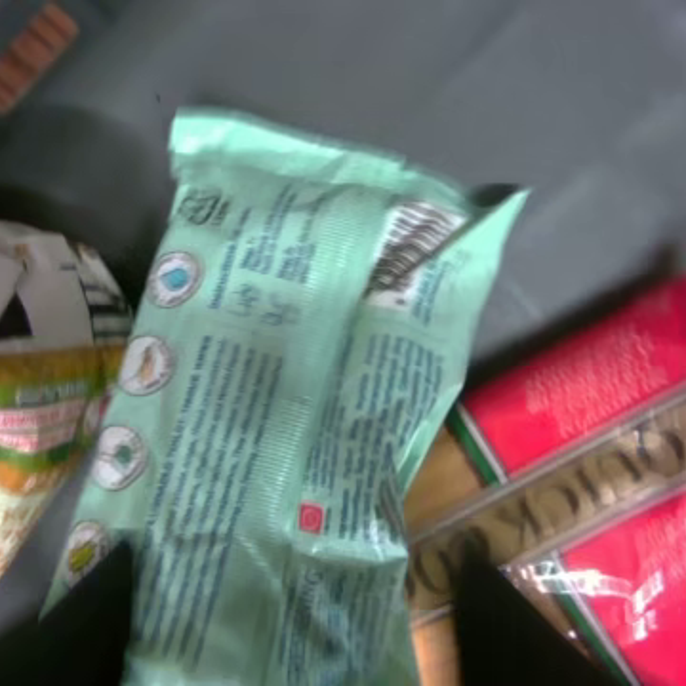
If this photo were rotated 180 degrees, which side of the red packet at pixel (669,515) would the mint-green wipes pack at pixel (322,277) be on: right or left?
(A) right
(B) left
A
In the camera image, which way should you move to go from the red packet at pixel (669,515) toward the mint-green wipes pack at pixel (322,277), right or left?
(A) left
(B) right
A
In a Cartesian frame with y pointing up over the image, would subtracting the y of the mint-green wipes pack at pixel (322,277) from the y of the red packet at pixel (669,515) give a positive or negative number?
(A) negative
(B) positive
A
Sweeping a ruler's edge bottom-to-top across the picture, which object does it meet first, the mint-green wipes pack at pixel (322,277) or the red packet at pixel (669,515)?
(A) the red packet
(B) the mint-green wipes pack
A
